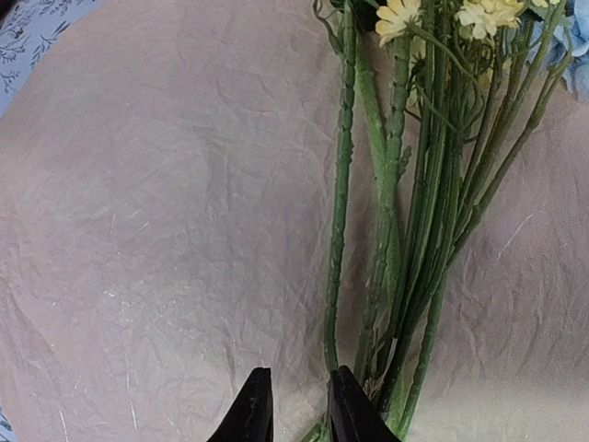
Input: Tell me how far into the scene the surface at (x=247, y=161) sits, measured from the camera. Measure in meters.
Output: approx. 0.136 m
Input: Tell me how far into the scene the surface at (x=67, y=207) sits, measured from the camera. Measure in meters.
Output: approx. 0.145 m
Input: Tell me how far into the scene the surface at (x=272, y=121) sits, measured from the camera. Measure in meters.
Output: approx. 0.137 m
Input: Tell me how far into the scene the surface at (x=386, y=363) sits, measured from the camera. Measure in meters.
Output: approx. 0.100 m
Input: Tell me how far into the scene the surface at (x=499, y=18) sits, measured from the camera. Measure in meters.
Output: approx. 0.076 m
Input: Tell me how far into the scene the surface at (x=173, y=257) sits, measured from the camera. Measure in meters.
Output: approx. 0.135 m
